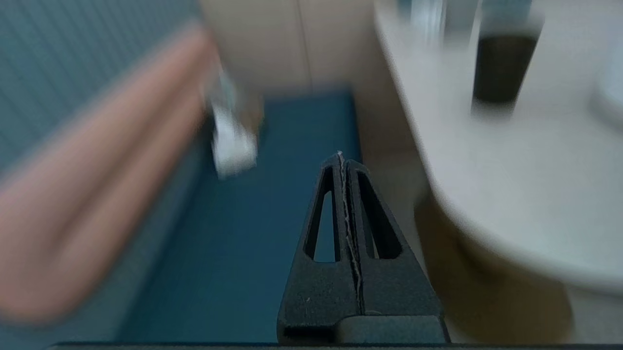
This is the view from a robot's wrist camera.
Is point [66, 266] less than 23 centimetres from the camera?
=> No.
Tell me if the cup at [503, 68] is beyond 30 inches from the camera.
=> No.
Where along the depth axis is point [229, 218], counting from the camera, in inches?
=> 31.3 inches.
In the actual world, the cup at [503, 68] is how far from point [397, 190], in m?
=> 1.080 metres.
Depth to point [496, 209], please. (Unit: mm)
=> 342 millimetres.
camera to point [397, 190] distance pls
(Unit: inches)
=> 58.7 inches.
